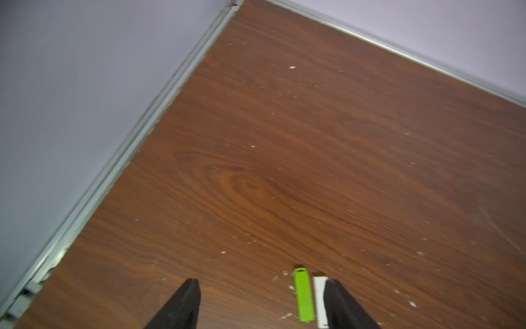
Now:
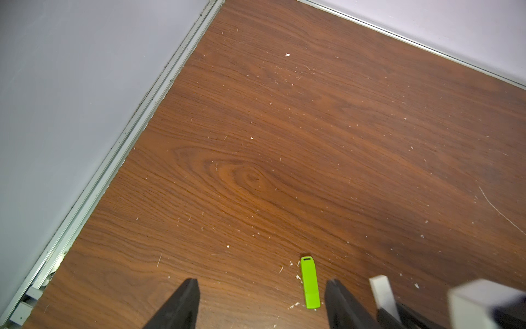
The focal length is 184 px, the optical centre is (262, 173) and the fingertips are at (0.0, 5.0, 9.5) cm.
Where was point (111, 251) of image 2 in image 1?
[110, 250]
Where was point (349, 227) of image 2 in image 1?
[345, 240]
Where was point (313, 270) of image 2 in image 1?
[307, 282]
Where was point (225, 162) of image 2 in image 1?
[226, 169]
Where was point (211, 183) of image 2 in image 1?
[210, 189]
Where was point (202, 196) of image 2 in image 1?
[200, 201]
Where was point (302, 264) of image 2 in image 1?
[296, 275]
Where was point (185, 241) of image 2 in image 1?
[182, 244]
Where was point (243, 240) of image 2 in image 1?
[239, 247]
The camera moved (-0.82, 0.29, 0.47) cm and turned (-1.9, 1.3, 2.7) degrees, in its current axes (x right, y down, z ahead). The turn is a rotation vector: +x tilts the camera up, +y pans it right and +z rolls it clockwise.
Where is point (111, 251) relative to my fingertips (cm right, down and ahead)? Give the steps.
Match in image 1: (110, 250)
Lens distortion: small
Corrected for the turn = (110, 250) rotated by (1.9, -1.3, -2.7) degrees = (109, 251)
Parallax in x = 109 - 111 = -2 px, too small to triangulate
Depth by eye ~ 24.0 cm
Right of the camera ~ -19.7 cm
Down from the camera ~ 9.5 cm
Offset = (right, down, depth) - fingertips = (-19.7, 9.5, 24.0) - (0.0, 5.0, 9.5) = (-19.7, 4.5, 14.5) cm
Between the fingers? no
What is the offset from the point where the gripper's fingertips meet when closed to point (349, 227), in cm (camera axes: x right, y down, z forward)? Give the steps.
Match in image 1: (345, 240)
Lens distortion: small
Corrected for the turn = (345, 240) rotated by (1.9, -1.3, -2.7) degrees = (342, 229)
Parallax in x = 342 - 349 = -7 px, too small to triangulate
Depth by eye ~ 27.0 cm
Right of the camera ~ 12.7 cm
Down from the camera ~ 7.4 cm
Offset = (right, down, depth) - fingertips = (12.7, 7.4, 27.0) - (0.0, 5.0, 9.5) = (12.7, 2.4, 17.5) cm
Between the fingers? no
